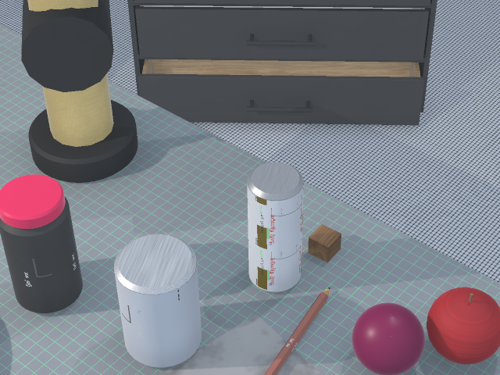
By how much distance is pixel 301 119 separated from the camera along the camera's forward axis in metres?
2.312

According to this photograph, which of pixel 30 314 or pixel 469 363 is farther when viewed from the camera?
pixel 30 314

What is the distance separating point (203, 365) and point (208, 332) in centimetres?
4.0

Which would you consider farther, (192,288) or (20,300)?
(20,300)

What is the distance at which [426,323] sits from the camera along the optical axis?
0.967 meters

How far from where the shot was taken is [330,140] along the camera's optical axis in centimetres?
229.6

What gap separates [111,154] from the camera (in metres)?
1.156

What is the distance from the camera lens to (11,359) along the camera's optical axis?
984 millimetres

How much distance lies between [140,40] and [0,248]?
1.215 metres

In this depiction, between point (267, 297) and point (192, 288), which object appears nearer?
point (192, 288)

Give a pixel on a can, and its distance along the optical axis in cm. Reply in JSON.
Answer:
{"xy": [158, 300], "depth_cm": 90.6}

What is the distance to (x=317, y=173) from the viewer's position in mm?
2214

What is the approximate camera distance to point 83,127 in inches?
45.11

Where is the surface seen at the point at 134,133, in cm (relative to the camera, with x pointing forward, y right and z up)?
(118.5, -13.2, 6.2)

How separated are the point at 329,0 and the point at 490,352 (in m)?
1.334

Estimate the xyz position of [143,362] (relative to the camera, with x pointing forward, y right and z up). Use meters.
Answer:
(0.970, -0.100, -0.164)

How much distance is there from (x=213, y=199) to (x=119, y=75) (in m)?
1.396

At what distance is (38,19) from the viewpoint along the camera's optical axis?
3.411 feet
